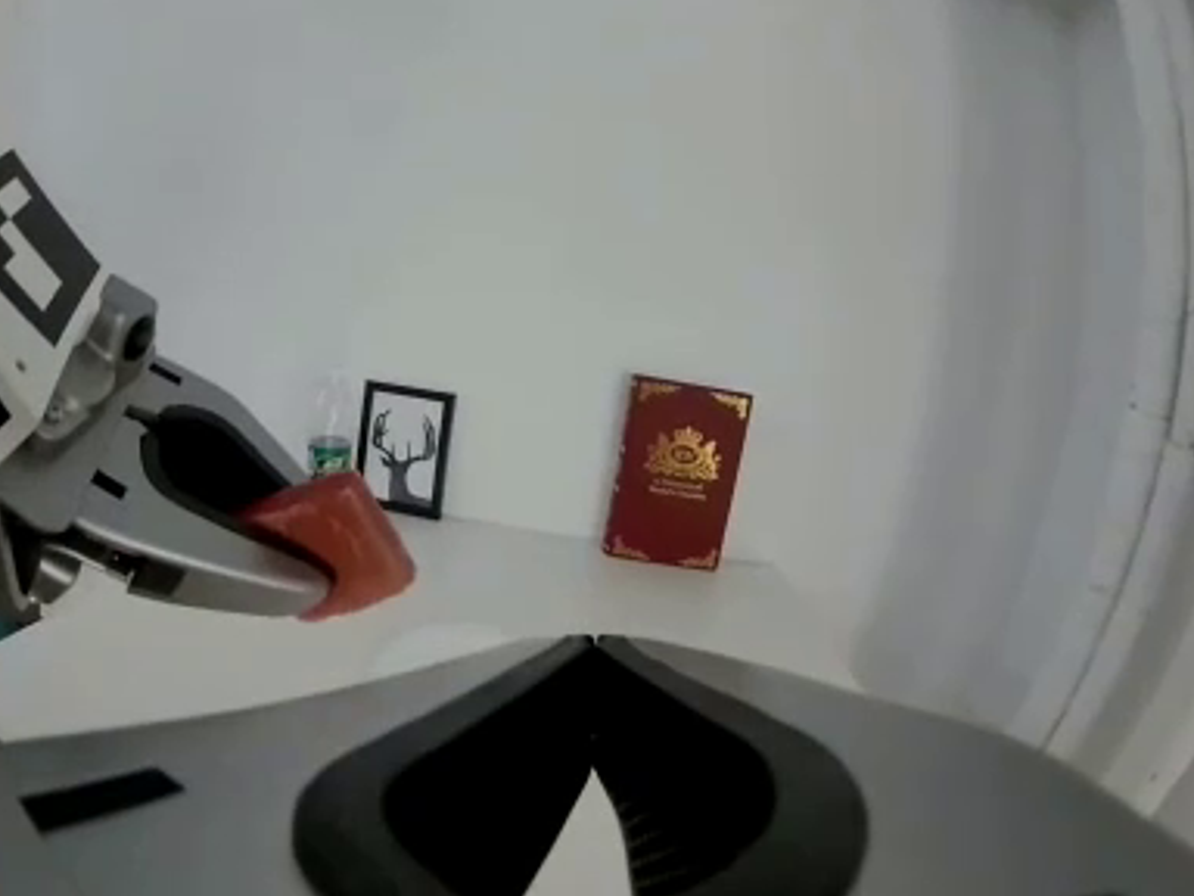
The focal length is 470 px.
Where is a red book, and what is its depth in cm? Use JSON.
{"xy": [685, 430], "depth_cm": 67.1}
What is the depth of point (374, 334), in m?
0.707
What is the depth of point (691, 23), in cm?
63.3
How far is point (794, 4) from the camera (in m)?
0.621
